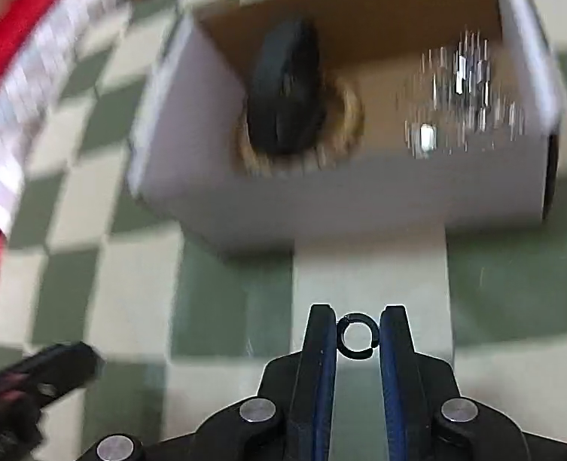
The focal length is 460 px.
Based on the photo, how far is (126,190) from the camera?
33.0cm

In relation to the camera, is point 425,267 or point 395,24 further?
point 395,24

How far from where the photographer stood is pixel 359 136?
0.830 feet

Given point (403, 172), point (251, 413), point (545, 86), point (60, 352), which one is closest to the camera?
point (251, 413)

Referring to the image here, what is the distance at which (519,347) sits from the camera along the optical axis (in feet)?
0.572

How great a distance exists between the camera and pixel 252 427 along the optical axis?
0.077m

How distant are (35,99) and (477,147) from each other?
0.540 metres

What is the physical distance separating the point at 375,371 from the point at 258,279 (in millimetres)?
81

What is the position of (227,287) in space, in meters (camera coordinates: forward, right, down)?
(0.254, -0.031, 0.031)

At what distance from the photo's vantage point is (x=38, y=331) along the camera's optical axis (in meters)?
0.318

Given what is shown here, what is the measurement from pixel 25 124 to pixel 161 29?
215 millimetres

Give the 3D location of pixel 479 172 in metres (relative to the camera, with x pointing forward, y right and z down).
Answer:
(0.162, 0.073, -0.022)

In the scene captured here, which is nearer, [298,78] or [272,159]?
[298,78]

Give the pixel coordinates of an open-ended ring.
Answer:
(357,337)

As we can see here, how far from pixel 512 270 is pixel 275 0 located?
189mm

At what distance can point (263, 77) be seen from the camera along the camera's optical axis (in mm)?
235

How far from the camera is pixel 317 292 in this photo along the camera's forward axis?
0.229 m

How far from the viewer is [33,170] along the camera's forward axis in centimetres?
41.6
